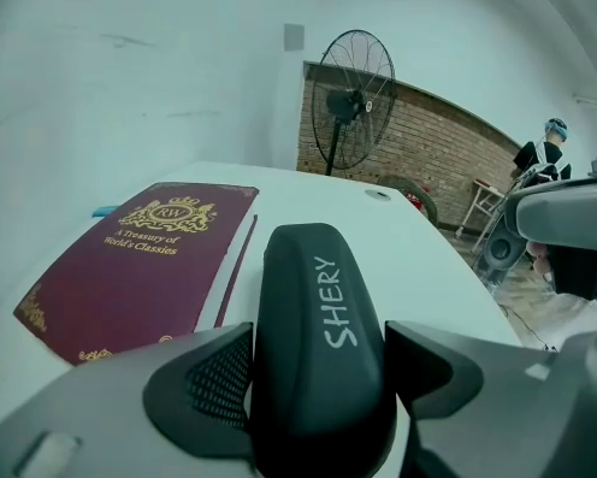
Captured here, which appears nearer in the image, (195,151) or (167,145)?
(167,145)

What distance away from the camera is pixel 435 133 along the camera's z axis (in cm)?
134.4

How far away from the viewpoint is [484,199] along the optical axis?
1582mm

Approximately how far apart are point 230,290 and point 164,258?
60 mm

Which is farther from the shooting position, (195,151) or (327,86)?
(327,86)

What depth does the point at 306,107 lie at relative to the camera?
1.360 meters

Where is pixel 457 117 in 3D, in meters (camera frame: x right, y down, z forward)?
(1.537, -1.222, 1.204)

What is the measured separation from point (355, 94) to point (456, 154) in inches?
60.05

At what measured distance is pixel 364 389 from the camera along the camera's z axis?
6.1 cm

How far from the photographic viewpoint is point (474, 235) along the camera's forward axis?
1.935 m

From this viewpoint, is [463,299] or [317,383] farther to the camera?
[463,299]

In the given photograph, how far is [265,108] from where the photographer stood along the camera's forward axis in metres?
0.995

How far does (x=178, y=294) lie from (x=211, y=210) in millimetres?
98

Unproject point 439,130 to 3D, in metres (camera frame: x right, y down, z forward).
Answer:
(1.357, -1.079, 1.323)

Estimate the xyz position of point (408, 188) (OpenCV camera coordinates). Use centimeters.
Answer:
(74.7, -35.1, 109.1)

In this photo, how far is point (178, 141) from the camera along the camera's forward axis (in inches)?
15.13

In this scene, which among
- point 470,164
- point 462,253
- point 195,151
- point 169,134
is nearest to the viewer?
point 169,134

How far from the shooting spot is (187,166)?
42.5cm

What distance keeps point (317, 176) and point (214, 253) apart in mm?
396

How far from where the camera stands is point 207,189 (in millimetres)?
204

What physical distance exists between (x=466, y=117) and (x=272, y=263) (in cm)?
234.2

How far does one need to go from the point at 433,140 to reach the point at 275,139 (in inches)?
60.10

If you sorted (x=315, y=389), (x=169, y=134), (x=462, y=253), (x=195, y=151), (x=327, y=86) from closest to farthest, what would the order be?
1. (x=315, y=389)
2. (x=169, y=134)
3. (x=195, y=151)
4. (x=327, y=86)
5. (x=462, y=253)
